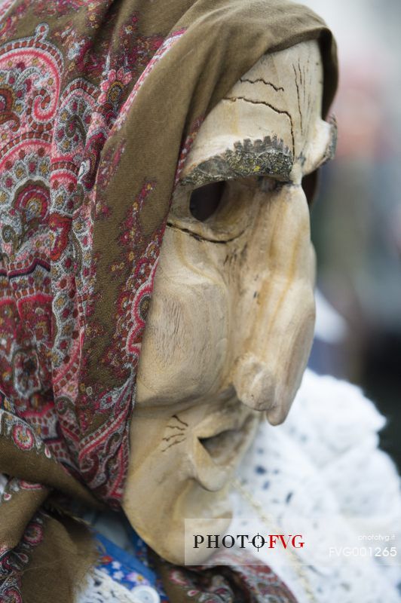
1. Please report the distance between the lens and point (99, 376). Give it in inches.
About 18.9 in.
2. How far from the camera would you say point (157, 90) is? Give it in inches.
About 17.9 in.
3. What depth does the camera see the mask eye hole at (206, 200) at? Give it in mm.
About 525 mm.
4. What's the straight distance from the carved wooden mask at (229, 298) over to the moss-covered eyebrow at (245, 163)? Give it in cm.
About 7.1 cm.
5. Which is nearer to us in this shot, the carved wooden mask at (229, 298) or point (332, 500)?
The carved wooden mask at (229, 298).
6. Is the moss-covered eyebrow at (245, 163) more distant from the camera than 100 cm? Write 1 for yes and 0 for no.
0
